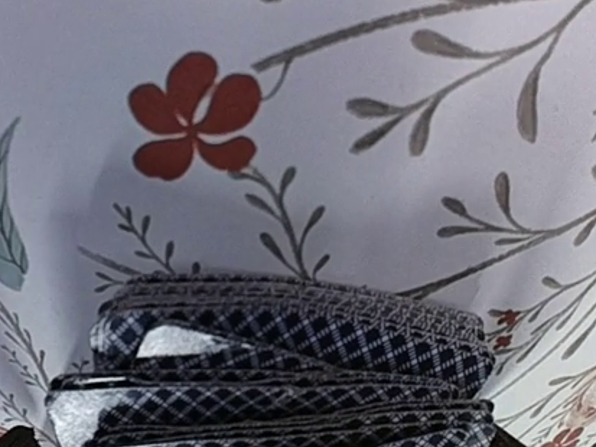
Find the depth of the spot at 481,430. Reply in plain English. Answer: Seen from the camera, the spot at 481,430 lies at a depth of 2.9 inches.
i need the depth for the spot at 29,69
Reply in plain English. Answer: In this image, the depth of the spot at 29,69 is roughly 2.3 inches.
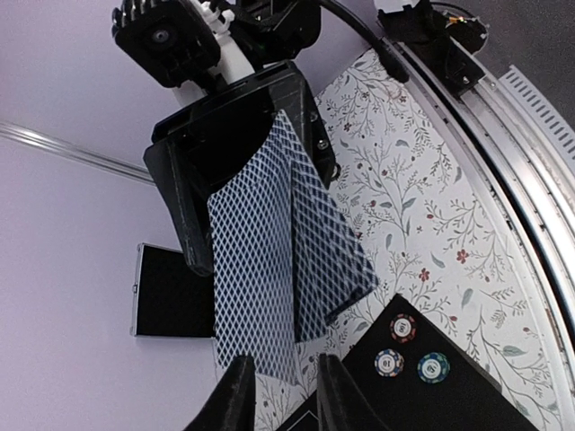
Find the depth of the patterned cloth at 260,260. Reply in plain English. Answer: Seen from the camera, the patterned cloth at 260,260 lies at a depth of 4.9 inches.
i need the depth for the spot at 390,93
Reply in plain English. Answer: In this image, the depth of the spot at 390,93 is roughly 20.8 inches.
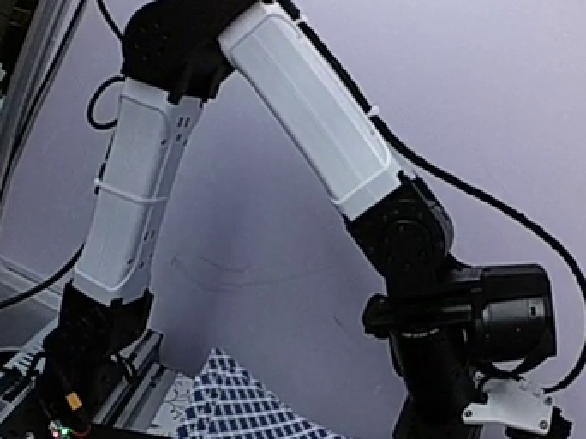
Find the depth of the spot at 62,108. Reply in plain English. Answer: Seen from the camera, the spot at 62,108 lies at a depth of 28.6 inches.
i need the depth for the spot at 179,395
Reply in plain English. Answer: In this image, the depth of the spot at 179,395 is roughly 26.6 inches.
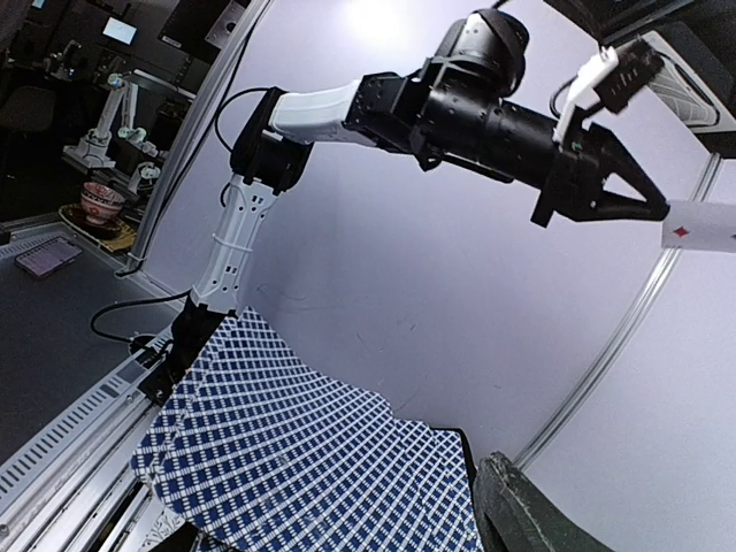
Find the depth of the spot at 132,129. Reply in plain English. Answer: Seen from the camera, the spot at 132,129 lies at a depth of 41.8 inches.
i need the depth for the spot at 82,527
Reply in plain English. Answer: In this image, the depth of the spot at 82,527 is roughly 10.6 inches.
